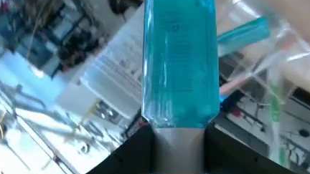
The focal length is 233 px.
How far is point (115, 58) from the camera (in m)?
0.336
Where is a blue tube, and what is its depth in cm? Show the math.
Location: (180, 54)
Edges: (143, 52), (216, 52)
Apparent size = 216 - 143 = 73 px
True size ≈ 3.2 cm
Distance from the camera = focal length · true size / apparent size = 233 · 3.2 / 73 = 10.2 cm
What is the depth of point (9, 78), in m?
4.866
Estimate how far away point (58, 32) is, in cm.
447.0
